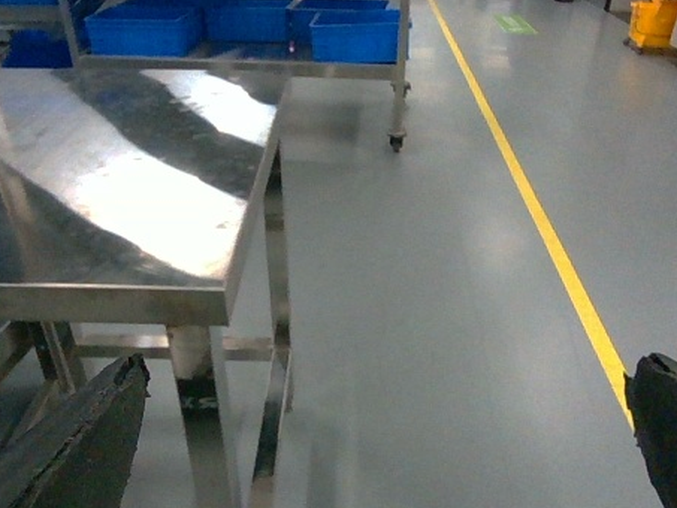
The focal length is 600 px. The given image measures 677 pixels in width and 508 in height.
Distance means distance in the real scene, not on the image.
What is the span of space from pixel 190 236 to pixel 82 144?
292 millimetres

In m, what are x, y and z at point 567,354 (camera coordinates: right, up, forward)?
(0.601, -0.266, 1.603)

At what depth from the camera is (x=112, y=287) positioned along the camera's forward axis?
1.573 feet

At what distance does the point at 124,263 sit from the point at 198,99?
18.12 inches

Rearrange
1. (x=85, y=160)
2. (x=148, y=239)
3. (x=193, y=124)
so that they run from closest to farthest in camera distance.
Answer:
1. (x=148, y=239)
2. (x=85, y=160)
3. (x=193, y=124)

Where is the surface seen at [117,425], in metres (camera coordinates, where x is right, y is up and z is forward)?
(-0.032, -0.024, 0.086)

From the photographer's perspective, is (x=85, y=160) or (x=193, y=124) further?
(x=193, y=124)

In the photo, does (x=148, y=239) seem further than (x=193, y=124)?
No

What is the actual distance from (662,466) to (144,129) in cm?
78.5

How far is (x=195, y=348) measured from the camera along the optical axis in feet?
1.687

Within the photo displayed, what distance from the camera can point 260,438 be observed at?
1.101m

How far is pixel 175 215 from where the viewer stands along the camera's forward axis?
0.581m

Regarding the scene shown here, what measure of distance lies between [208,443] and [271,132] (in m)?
0.392

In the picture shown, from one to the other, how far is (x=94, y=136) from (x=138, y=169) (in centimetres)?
13.5

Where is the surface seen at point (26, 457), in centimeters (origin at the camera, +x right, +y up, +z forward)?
(-3.8, -2.5, 7.3)

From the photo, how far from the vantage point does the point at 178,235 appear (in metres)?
0.548

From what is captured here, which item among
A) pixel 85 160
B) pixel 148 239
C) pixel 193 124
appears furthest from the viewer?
pixel 193 124

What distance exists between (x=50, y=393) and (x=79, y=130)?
816 mm

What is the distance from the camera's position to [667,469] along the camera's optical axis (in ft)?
0.306

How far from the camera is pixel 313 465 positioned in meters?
1.292

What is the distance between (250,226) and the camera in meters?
0.589

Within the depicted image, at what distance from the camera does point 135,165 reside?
686 mm
